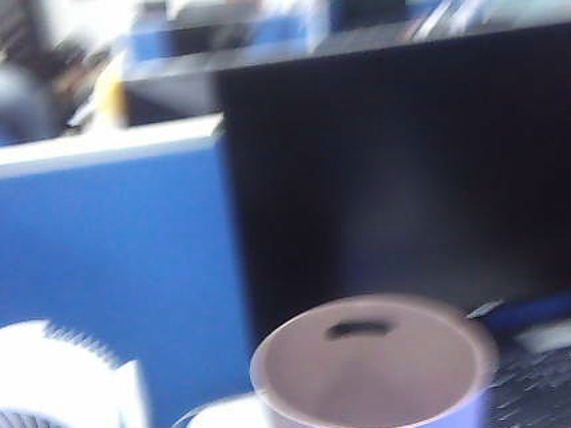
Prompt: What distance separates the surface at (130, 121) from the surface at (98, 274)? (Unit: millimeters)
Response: About 211 millimeters

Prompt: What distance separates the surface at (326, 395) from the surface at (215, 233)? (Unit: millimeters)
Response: About 290 millimeters

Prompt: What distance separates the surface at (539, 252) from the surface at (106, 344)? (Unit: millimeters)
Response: About 601 millimeters

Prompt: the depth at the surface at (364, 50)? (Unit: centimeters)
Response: About 64 centimeters

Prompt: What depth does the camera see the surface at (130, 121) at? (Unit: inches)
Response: About 33 inches

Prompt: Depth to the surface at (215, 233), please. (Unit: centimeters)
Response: About 83 centimeters

